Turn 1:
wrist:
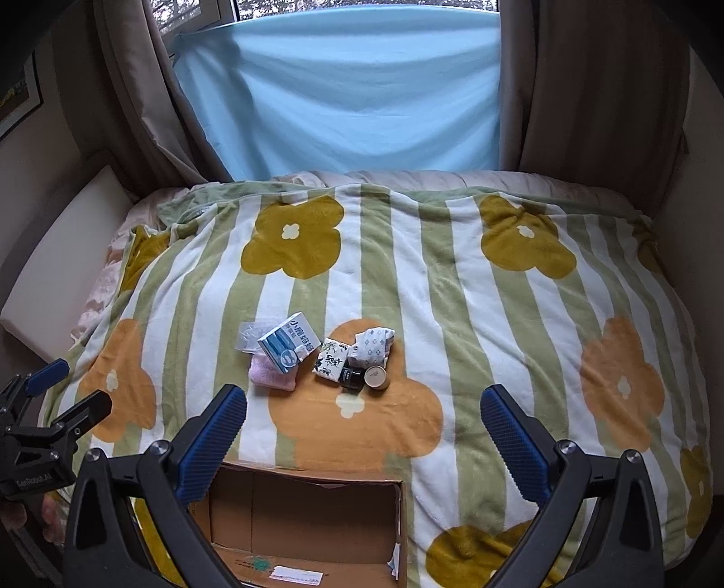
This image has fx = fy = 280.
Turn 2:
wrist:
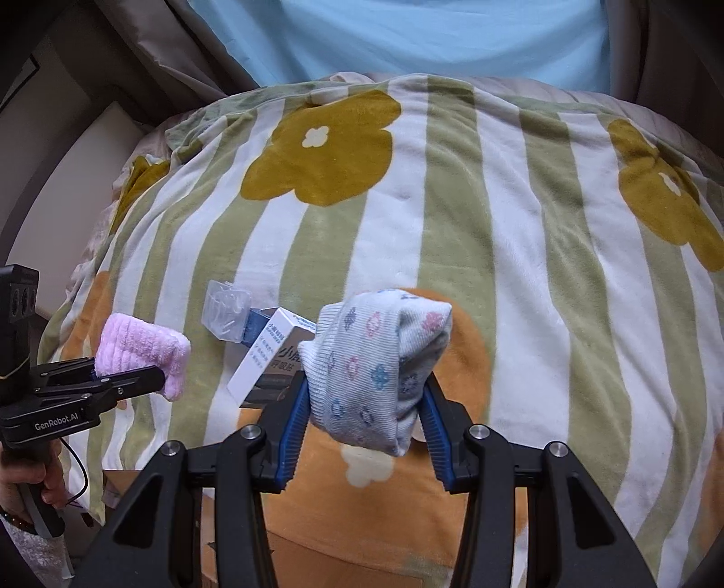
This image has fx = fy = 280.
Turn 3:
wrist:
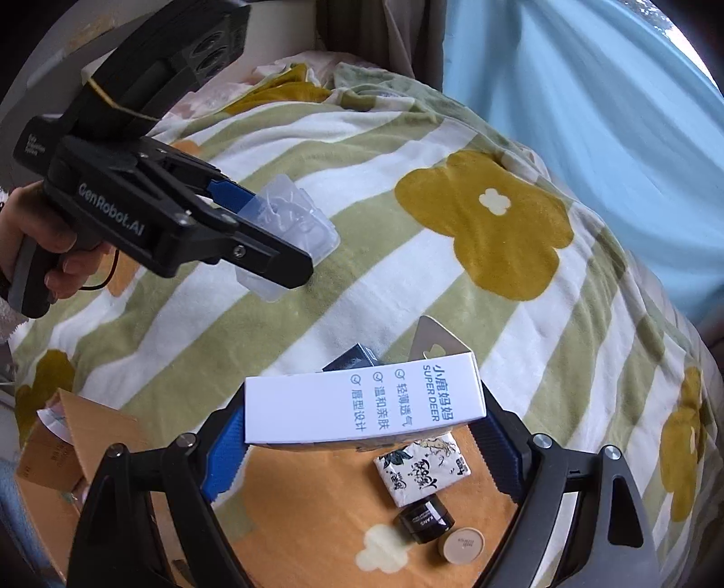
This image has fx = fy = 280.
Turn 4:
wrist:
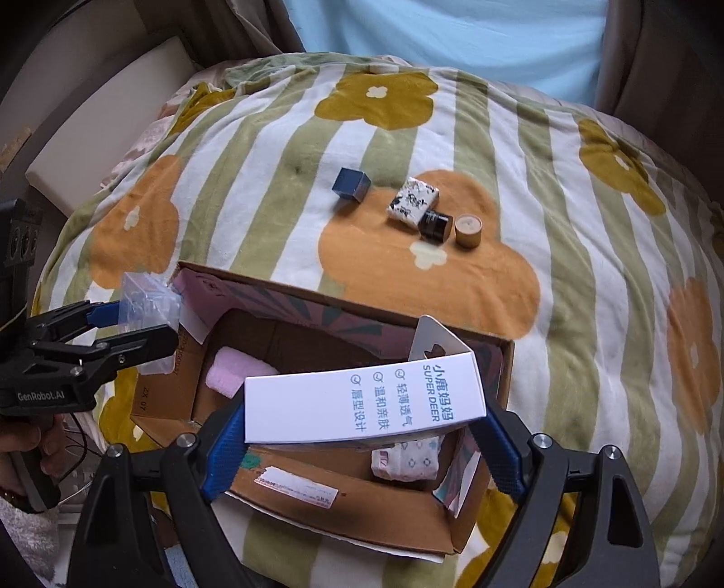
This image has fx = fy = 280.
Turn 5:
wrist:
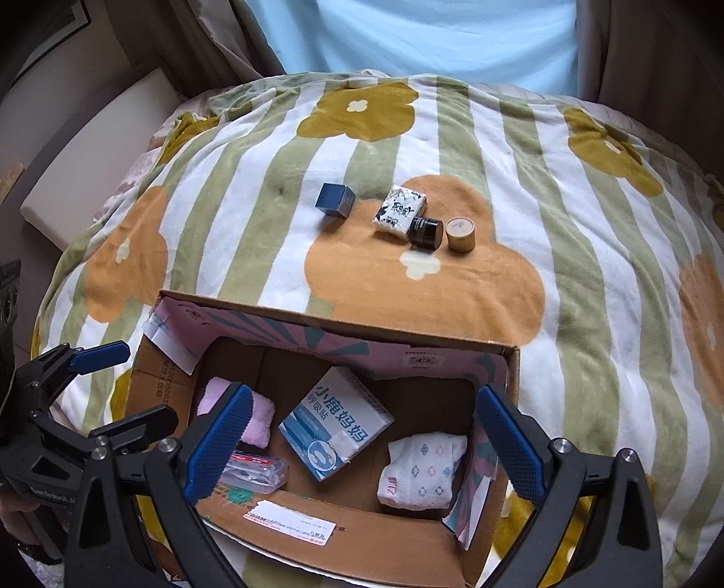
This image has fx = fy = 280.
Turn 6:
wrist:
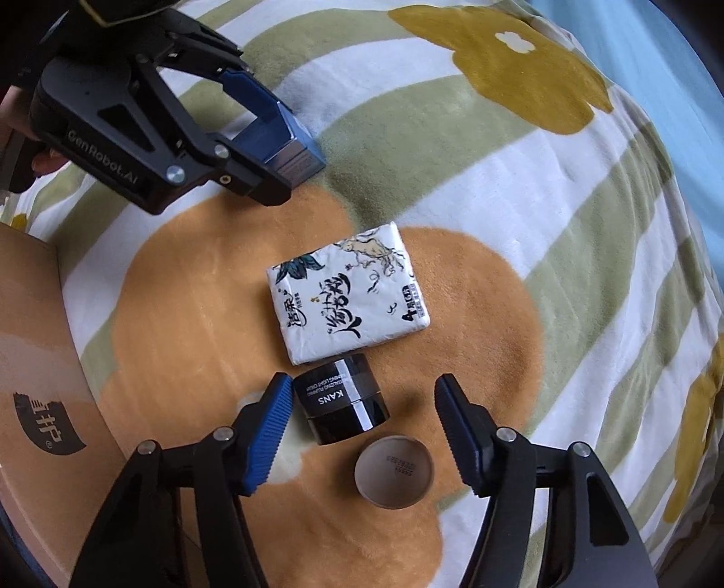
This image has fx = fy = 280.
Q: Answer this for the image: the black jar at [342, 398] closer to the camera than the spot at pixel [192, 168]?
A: no
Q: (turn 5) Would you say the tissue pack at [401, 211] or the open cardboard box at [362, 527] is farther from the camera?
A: tissue pack
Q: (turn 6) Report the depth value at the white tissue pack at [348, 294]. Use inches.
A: 4.4
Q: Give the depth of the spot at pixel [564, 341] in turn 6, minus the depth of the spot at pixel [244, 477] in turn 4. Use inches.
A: -2.1
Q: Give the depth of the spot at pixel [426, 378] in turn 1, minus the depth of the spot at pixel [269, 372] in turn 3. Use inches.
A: 7.1
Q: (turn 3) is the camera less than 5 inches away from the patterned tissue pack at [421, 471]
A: no
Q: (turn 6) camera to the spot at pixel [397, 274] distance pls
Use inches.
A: 4.3
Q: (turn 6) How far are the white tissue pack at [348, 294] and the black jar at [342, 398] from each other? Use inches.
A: 1.6
